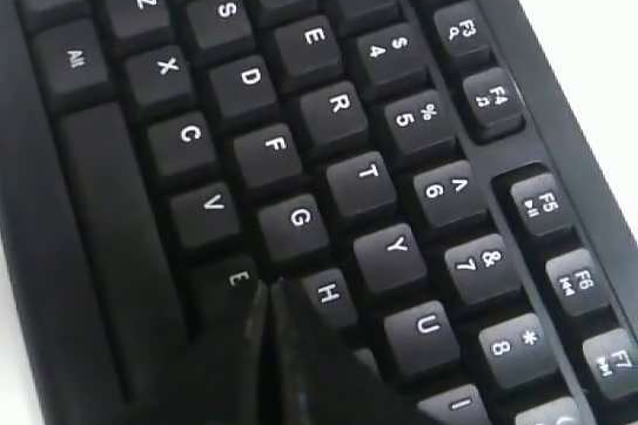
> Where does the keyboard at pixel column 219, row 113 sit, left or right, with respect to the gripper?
Left
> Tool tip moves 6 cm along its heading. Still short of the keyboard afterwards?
No
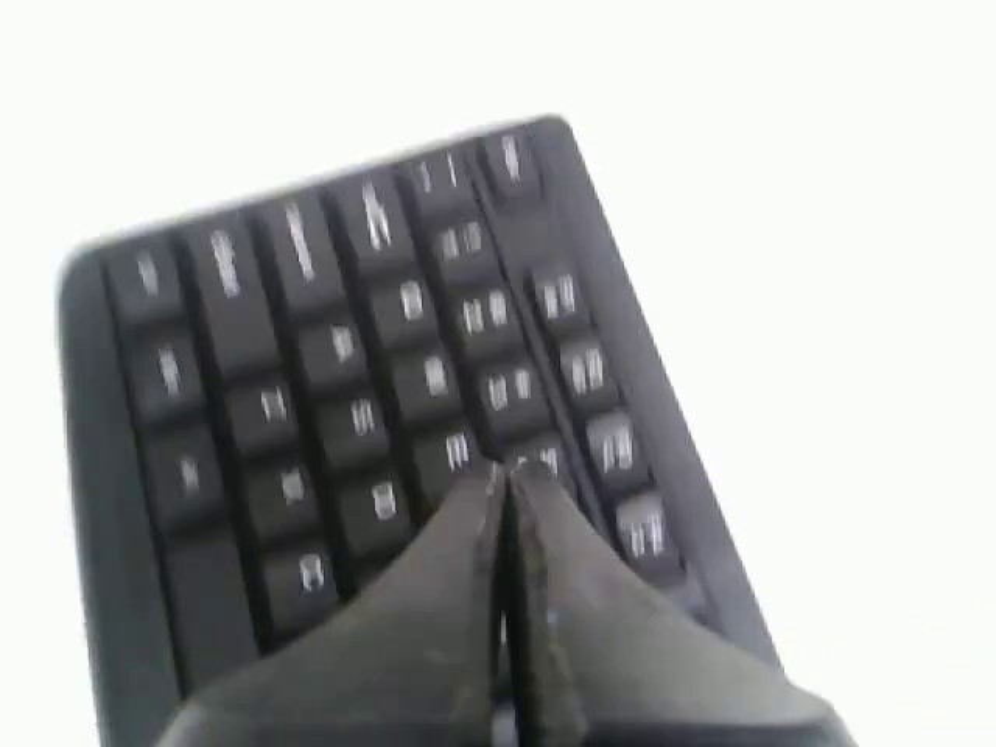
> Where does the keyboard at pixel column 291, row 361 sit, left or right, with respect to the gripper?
Left
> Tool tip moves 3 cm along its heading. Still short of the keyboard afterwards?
Yes
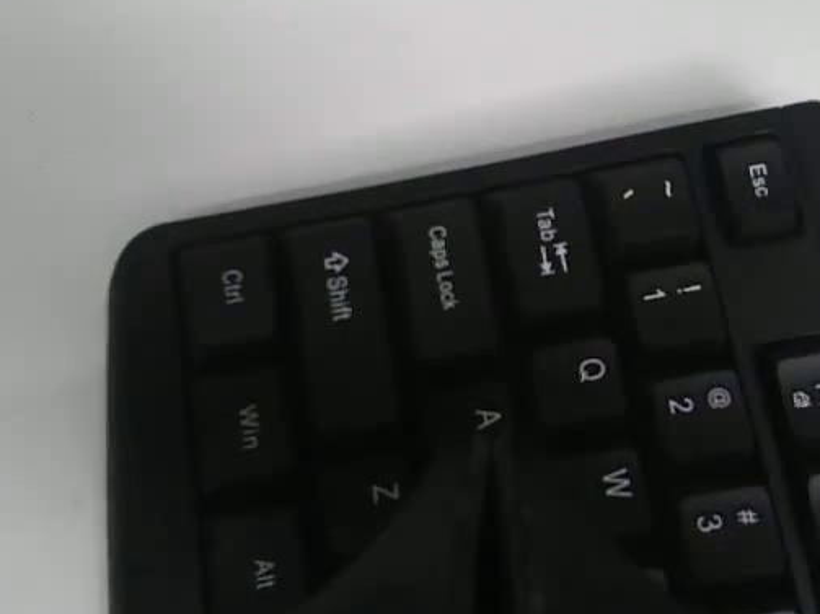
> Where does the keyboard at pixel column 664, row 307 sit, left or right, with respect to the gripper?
Right
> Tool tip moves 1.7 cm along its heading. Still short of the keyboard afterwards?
Yes
